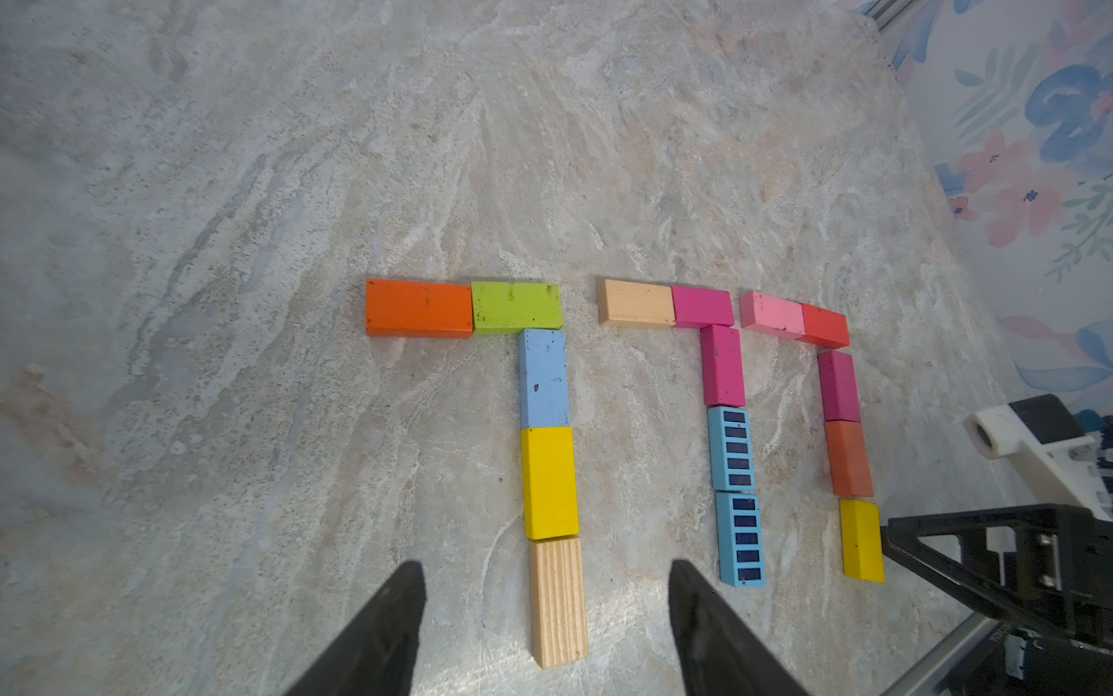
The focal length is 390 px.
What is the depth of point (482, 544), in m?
0.230
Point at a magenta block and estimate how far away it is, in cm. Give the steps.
Position in the image: (836, 363)
Edge pixels: (834, 350), (843, 420)
Size in pixels = sqrt((843 - 834)^2 + (420 - 350)^2) = 71 px
Physical size: about 6.0 cm
Depth = focal length * physical size / size in pixels = 390 * 6.0 / 71 = 33.0 cm
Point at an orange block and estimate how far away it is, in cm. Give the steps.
Position in the image: (415, 310)
Edge pixels: (366, 307), (472, 311)
Size in pixels = sqrt((472 - 366)^2 + (311 - 307)^2) = 106 px
Physical size: about 6.0 cm
Depth = focal length * physical size / size in pixels = 390 * 6.0 / 106 = 22.1 cm
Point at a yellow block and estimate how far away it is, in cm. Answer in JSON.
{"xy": [864, 566], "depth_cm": 31.6}
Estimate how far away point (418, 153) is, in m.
0.272
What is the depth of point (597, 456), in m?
0.268
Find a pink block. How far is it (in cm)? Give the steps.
Position in the image: (724, 387)
Edge pixels: (720, 326), (725, 405)
Size in pixels = sqrt((725 - 720)^2 + (405 - 326)^2) = 79 px
Physical size: about 6.0 cm
Depth = focal length * physical size / size in pixels = 390 * 6.0 / 79 = 29.6 cm
